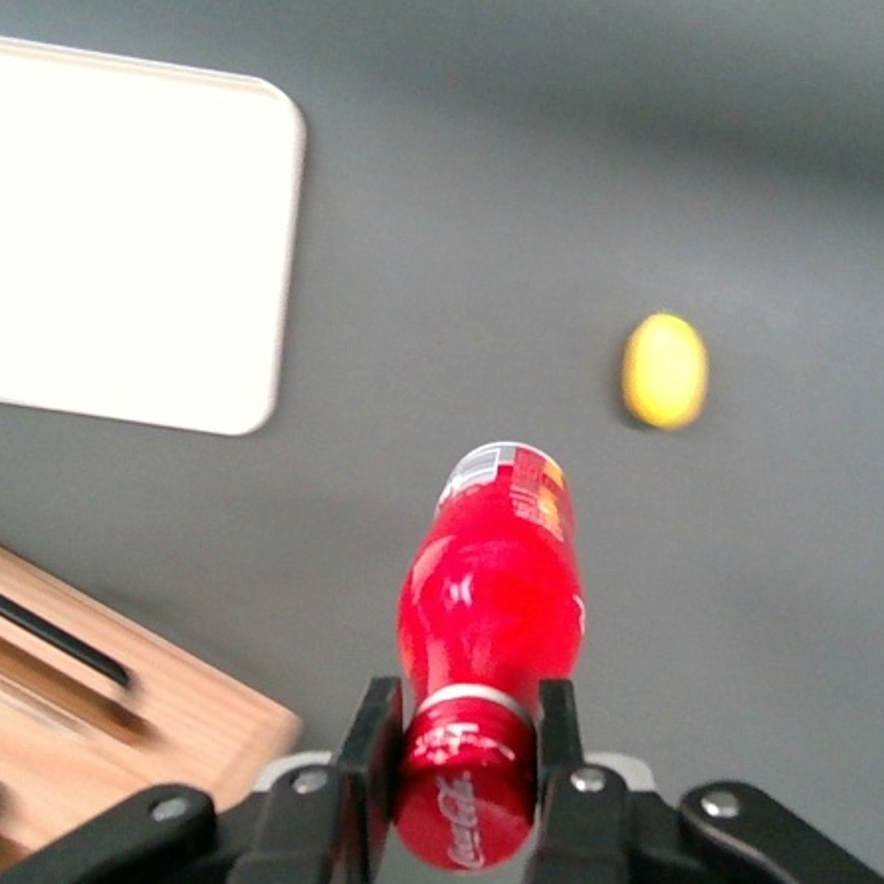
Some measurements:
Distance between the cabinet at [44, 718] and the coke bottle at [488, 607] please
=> 0.414 metres
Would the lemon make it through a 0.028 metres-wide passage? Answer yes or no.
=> no
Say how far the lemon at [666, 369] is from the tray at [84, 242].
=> 0.456 metres
